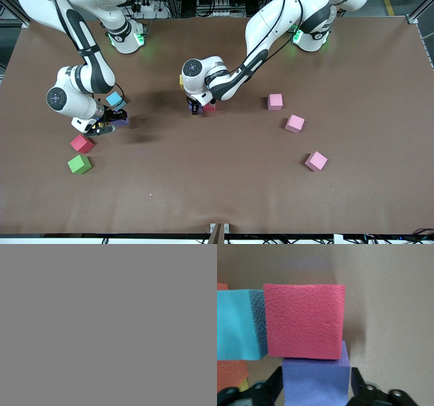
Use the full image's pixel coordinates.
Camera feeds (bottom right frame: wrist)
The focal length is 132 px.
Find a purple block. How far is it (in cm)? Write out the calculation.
Location: (315, 379)
Endpoints: (282, 377), (349, 373)
Size in the image = √((349 − 282)² + (377 − 373)²) = 67 px
Physical size ≈ 6.0 cm
Distance = focal length × physical size / size in the image = 132 × 6.0 / 67 = 11.8 cm
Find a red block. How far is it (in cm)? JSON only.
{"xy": [303, 321], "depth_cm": 9.9}
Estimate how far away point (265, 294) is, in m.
0.095
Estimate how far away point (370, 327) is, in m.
0.159
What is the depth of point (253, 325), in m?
0.101
